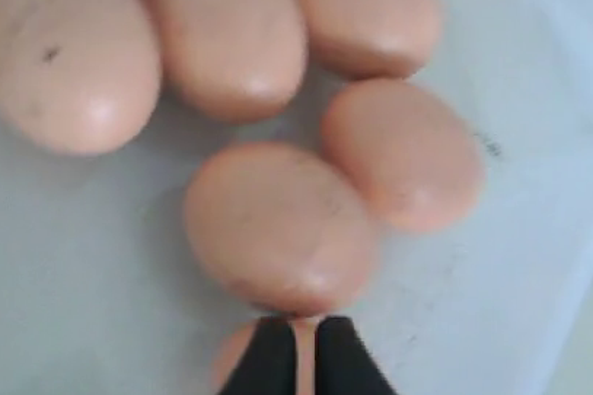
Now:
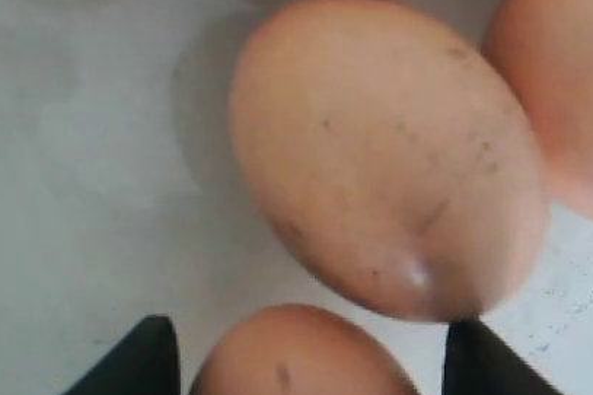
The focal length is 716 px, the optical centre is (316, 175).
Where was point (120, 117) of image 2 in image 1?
[110, 260]
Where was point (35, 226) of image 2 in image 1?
[72, 337]
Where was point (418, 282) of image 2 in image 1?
[301, 288]
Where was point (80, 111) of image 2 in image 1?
[86, 262]
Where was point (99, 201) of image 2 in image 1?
[107, 315]
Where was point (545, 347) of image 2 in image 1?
[423, 358]
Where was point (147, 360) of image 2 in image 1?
on the gripper
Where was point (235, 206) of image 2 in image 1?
[191, 301]
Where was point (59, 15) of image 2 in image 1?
[64, 209]
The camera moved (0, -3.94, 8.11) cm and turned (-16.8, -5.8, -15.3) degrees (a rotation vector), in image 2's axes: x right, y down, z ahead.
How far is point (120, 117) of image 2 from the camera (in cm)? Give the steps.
Same point in image 1: (110, 260)
Lens distortion: small
With the camera's turn undone = (110, 260) rotated by (16.8, 5.8, 15.3) degrees = (196, 3)
Shift in y = 3 − 117 = -114 px
Pixels from centre = 3 − 175 = -172 px
Depth = (focal length × move down − pixels from centre × move ahead) / shift = (716 × (-3.94) − (-172) × 8.11) / (-114) = (-2821.04 − (-1394.92)) / (-114) = -1426.12 / (-114) = 12.5 cm
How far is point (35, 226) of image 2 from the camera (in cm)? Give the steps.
Same point in image 1: (72, 337)
Lens distortion: small
With the camera's turn undone = (72, 337) rotated by (16.8, 5.8, 15.3) degrees = (147, 67)
Shift in y = 67 − 226 = -159 px
Pixels from centre = 67 − 175 = -108 px
Depth = (focal length × move down − pixels from centre × move ahead) / shift = (716 × (-3.94) − (-108) × 8.11) / (-159) = (-2821.04 − (-875.88)) / (-159) = -1945.16 / (-159) = 12.2 cm
